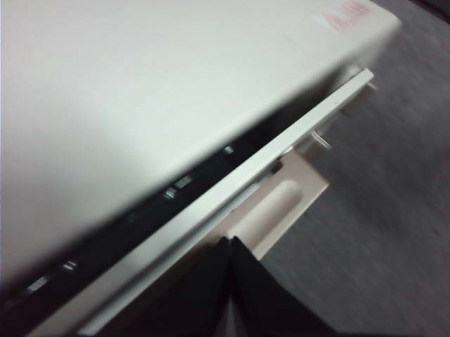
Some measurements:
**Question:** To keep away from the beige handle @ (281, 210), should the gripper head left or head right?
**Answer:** Left

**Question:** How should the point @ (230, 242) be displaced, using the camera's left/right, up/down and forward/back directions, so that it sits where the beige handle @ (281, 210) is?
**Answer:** 2.2 cm to the right, 0.8 cm up, 2.5 cm forward

